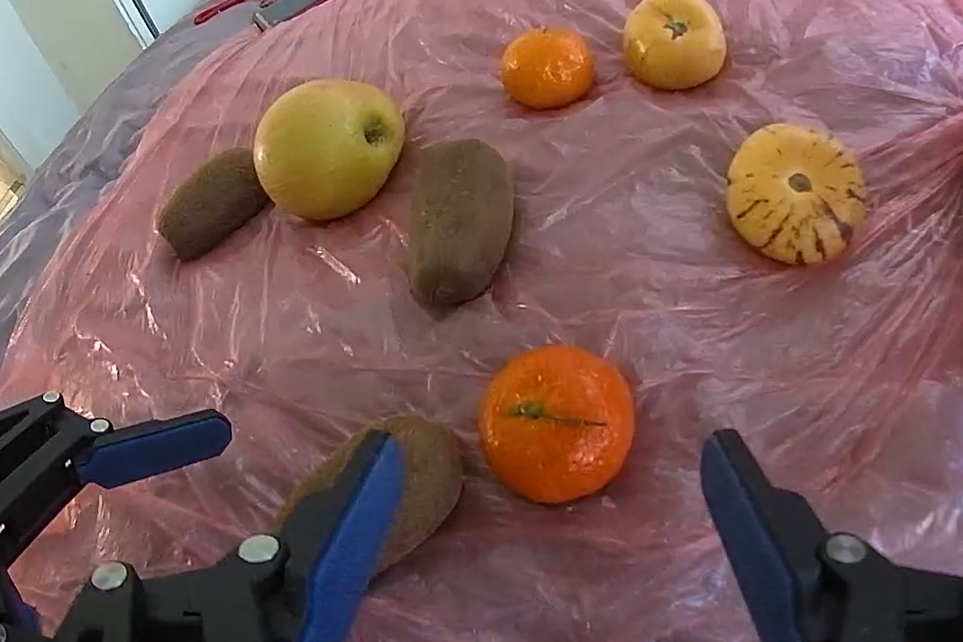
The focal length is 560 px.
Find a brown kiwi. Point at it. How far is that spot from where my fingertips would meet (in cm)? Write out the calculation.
Where the fingertips would meet: pixel (554, 446), depth: about 12.9 cm
Brown kiwi: pixel (460, 227), depth: about 19.7 cm
Ahead = object depth - fingertip depth = 19.7 - 12.9 = 6.8 cm
Right of the fingertips: about -3.3 cm
Down from the fingertips: about -6.0 cm
Distance = sqrt(ahead^2 + right^2 + down^2) = sqrt(6.8^2 + (-3.3)^2 + (-6.0)^2) = 9.7 cm
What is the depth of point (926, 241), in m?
0.188
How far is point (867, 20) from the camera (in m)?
0.237
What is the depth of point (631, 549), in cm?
14.2
